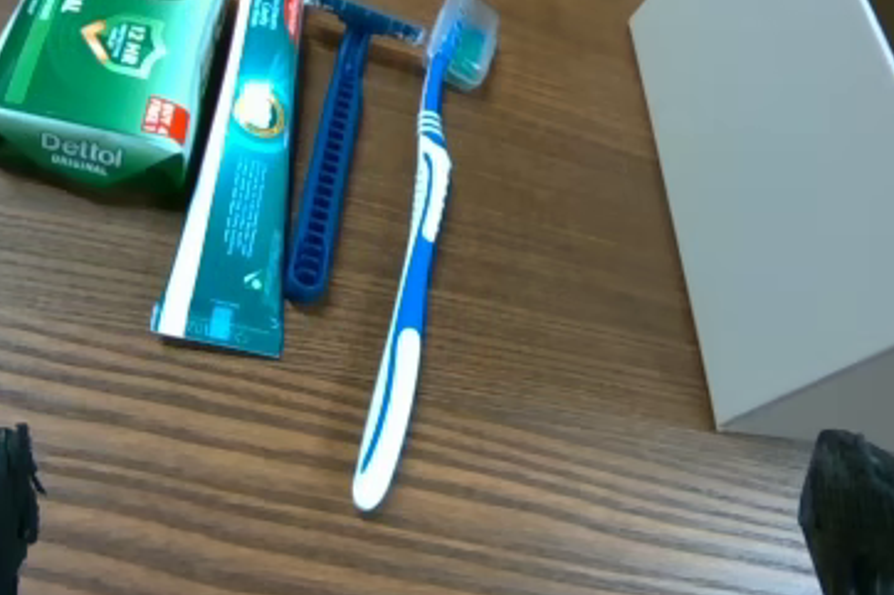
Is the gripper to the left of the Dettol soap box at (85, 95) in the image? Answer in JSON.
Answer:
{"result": false}
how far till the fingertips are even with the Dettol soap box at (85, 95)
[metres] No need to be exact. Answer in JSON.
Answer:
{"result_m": 0.12}
